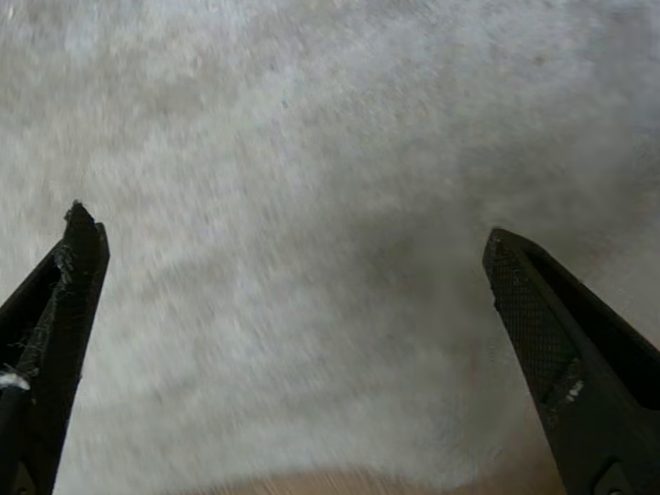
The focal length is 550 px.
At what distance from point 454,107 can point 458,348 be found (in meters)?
0.175

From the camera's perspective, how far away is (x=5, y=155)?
31.3 cm

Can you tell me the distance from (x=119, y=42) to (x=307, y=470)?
13.62 inches

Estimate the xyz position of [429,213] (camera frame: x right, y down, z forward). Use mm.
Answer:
(63, -22, 373)

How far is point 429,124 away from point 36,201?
0.813 feet

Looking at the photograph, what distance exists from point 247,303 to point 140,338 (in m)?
0.081

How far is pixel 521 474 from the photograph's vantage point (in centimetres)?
48.5

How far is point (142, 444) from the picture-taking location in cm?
41.1

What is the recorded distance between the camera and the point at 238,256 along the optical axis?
0.363m

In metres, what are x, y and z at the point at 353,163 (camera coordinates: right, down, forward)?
(0.013, -0.052, 0.351)

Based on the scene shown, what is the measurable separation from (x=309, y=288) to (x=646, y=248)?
0.777 ft

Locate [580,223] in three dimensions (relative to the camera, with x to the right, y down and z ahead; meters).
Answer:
(0.165, -0.016, 0.395)

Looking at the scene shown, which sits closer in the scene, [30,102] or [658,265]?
[30,102]

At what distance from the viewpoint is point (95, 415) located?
0.395 m

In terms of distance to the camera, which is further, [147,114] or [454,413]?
[454,413]

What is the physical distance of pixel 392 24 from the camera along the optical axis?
319 mm

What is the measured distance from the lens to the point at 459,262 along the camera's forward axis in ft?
1.281

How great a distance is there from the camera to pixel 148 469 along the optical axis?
16.60 inches

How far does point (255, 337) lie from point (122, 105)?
0.589 feet

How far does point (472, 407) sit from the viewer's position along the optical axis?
0.446 meters
